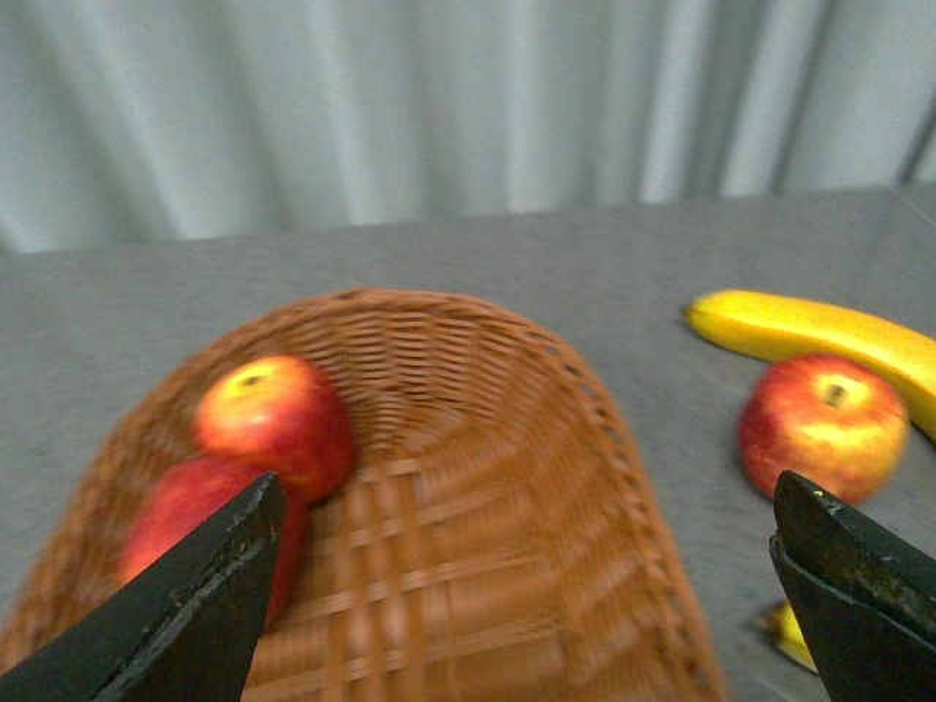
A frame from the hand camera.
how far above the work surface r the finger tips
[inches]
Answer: 7.0 inches.
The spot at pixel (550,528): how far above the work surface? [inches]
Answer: 0.9 inches.
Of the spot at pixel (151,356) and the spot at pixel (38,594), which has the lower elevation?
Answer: The spot at pixel (151,356).
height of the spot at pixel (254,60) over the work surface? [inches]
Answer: 5.5 inches.
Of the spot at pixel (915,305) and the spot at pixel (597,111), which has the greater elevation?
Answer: The spot at pixel (597,111).
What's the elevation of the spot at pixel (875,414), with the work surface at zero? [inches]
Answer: 2.3 inches.
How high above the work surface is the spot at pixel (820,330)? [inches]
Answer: 1.3 inches.
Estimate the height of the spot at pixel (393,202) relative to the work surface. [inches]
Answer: 0.7 inches.
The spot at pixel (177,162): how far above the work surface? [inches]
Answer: 2.9 inches.
